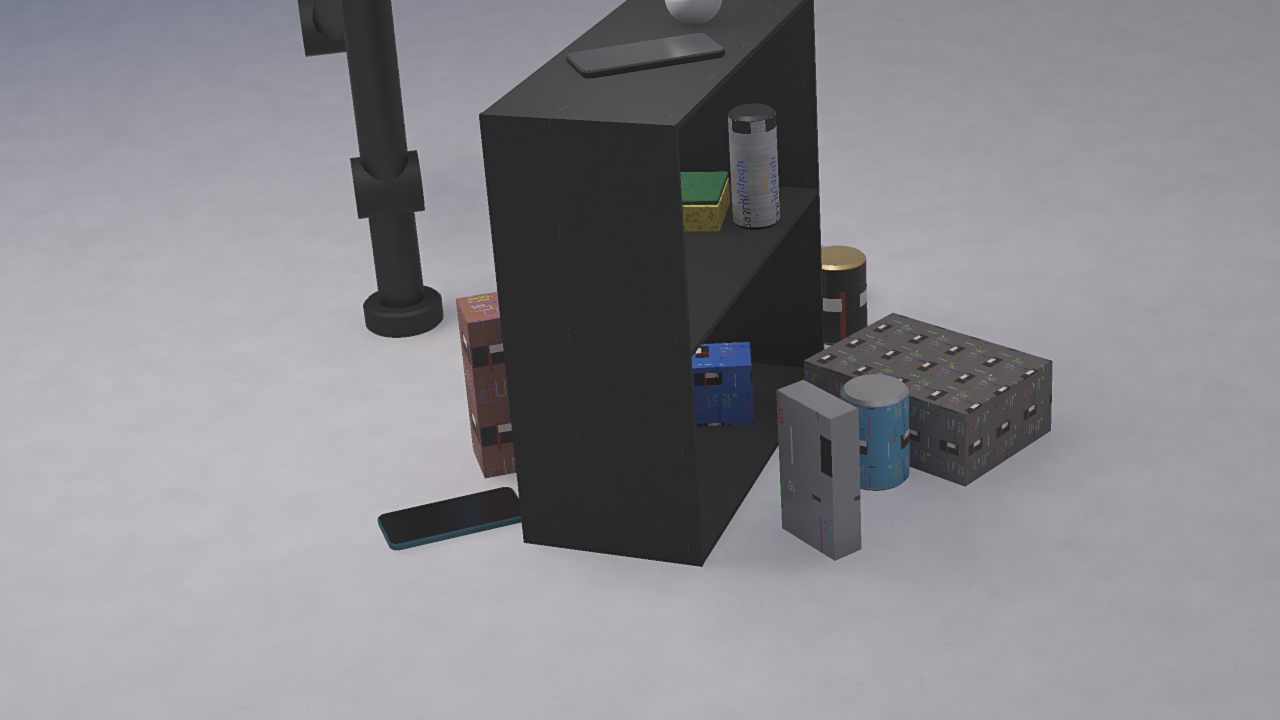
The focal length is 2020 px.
The distance between the lens and the box at pixel (819, 469) is 2.06 metres.
Measured point to point, the can at pixel (843, 292) and the spot at (31, 645) are 1.06 metres apart.
The Euclidean distance from the phone at pixel (450, 518) to the box at pixel (819, 469) measures 0.42 metres.
The nearer to the camera, of the can at pixel (843, 292) and the spot at (1034, 154), is the can at pixel (843, 292).
A straight line from the spot at (1041, 622) to the spot at (876, 486) would be 0.30 metres long.
The camera sees the phone at pixel (450, 518) at a depth of 2.21 metres.
The camera sees the spot at (126, 260) at a depth of 2.99 metres.
The distance between the camera and the spot at (876, 486) comes out to 2.21 metres.
